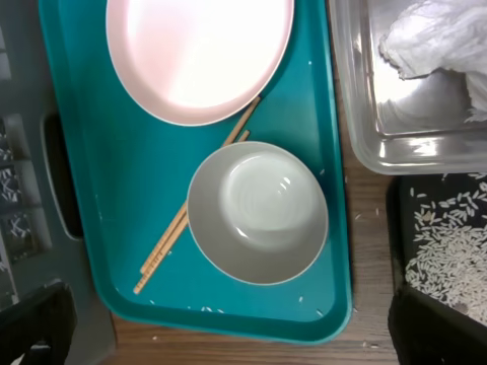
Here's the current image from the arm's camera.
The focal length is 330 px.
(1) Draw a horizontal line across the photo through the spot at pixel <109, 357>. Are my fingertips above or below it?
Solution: Above.
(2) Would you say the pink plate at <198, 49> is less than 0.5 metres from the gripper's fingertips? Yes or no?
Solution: Yes.
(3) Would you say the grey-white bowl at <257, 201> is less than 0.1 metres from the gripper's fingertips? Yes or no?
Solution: No.
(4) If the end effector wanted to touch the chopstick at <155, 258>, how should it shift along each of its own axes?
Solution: Left: 0.087 metres / down: 0.165 metres / forward: 0.233 metres.
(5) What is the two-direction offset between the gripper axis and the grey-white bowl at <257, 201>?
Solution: Right: 0.024 metres / down: 0.074 metres.
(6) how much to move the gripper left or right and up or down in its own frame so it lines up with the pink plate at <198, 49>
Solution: Left: 0.032 metres / up: 0.056 metres.
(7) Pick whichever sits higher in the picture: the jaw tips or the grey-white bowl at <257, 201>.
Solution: The grey-white bowl at <257, 201>.
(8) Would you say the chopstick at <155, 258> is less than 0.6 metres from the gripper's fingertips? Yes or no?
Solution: Yes.
